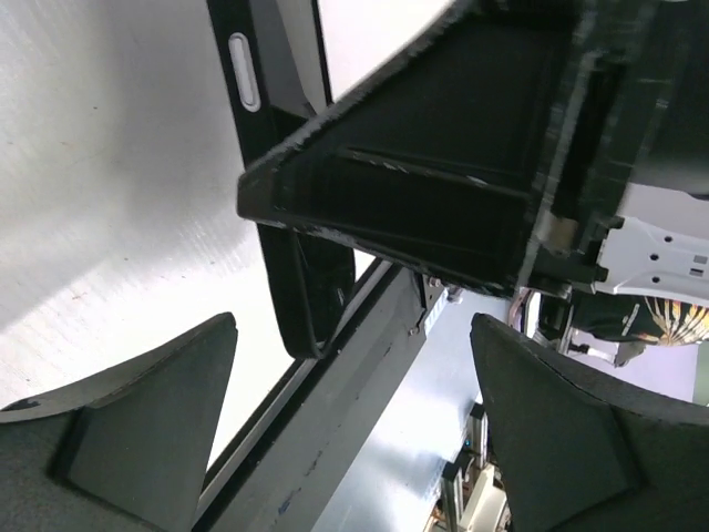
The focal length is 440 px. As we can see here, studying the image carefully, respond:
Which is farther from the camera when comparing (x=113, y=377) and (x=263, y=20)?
(x=263, y=20)

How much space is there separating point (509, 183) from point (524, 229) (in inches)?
0.45

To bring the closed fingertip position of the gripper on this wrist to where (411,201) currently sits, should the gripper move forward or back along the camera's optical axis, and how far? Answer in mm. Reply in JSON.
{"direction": "back", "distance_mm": 41}

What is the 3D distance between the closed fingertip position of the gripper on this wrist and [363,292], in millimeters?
204

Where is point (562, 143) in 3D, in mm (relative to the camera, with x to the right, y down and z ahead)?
(40, -25, 85)

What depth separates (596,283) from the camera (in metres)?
0.38

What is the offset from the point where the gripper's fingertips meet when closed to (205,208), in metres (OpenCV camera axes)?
(-0.067, -0.046, 0.047)

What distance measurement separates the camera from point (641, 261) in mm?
362

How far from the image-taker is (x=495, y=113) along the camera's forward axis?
0.314 feet

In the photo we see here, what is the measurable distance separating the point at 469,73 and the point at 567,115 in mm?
24

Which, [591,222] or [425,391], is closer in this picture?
[591,222]

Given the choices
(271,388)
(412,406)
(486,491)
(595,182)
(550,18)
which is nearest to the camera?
(550,18)

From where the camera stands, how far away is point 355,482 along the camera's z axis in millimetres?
425

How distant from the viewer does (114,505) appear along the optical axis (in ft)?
0.25

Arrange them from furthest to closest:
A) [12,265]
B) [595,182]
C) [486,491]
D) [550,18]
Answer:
[486,491] → [12,265] → [595,182] → [550,18]

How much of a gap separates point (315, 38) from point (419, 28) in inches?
7.02

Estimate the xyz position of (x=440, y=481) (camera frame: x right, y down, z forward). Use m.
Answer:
(0.145, 0.364, 0.756)

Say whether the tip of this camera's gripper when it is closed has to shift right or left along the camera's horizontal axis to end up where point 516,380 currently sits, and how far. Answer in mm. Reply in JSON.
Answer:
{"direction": "right", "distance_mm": 41}

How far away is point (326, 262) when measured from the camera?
0.497 ft

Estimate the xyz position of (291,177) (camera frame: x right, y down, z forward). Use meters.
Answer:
(-0.018, -0.026, 0.117)

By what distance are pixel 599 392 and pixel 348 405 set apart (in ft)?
1.00

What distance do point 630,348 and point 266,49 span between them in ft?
10.30

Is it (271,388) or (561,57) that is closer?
(561,57)

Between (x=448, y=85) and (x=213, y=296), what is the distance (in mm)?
157

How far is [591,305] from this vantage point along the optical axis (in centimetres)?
183.4

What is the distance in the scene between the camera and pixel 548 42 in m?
0.09

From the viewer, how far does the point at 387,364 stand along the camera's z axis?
41.2 centimetres
